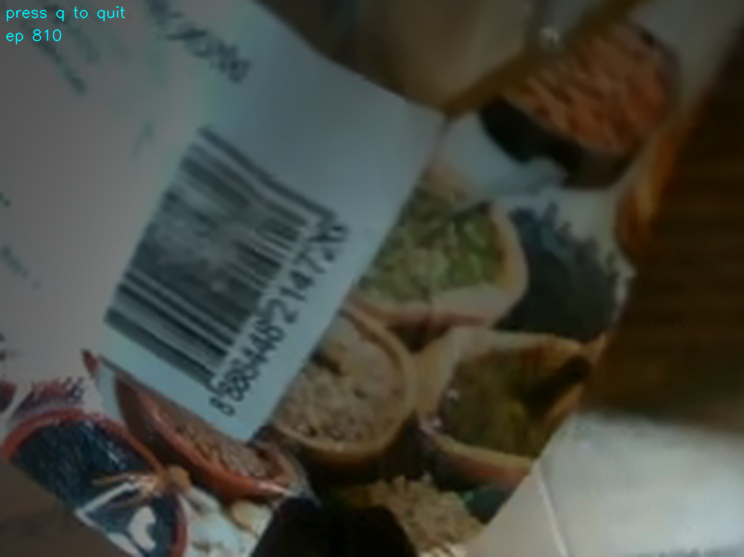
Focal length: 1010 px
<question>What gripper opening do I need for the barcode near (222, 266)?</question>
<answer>0.4in</answer>
